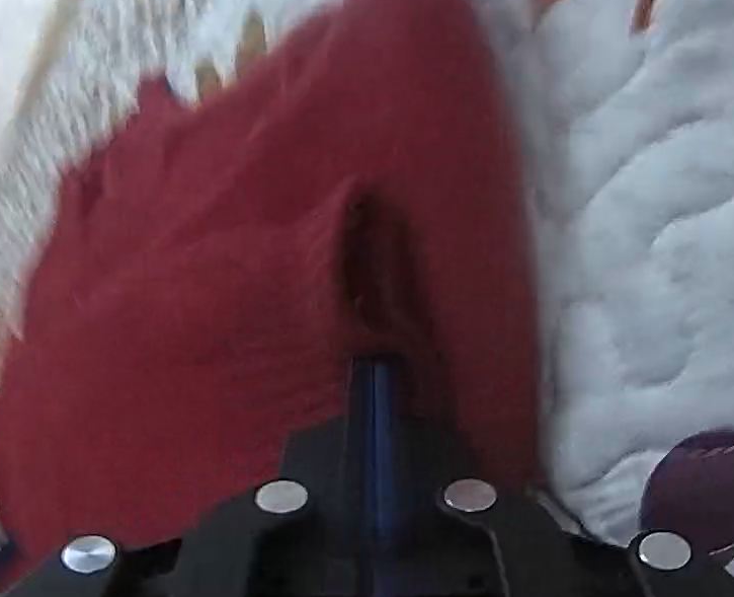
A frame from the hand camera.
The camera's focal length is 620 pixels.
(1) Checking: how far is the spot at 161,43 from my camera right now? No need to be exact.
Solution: About 294 mm
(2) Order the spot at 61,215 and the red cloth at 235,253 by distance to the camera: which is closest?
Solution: The red cloth at 235,253
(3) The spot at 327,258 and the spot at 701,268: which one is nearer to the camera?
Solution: The spot at 701,268
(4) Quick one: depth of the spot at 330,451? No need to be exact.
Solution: About 96 mm
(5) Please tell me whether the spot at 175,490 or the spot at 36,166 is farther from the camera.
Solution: The spot at 36,166
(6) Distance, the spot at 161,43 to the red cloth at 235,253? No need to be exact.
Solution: About 187 mm
